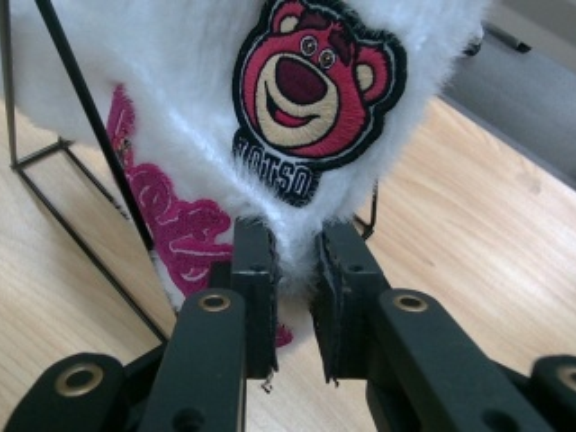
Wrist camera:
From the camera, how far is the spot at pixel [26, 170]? 241 millimeters
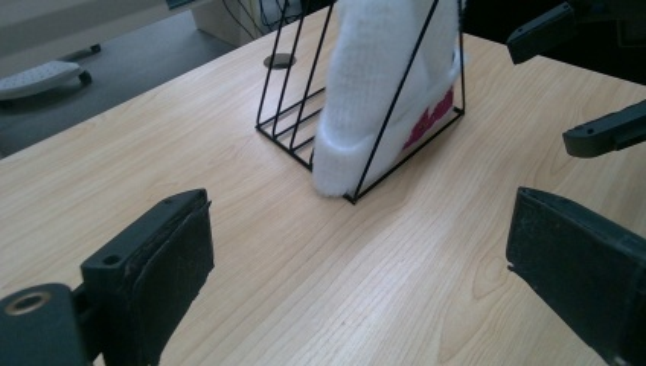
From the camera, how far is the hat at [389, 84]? 255 millimeters
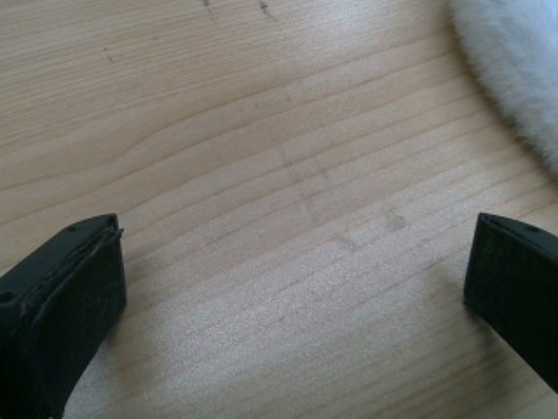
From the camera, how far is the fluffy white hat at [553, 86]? 136 millimeters
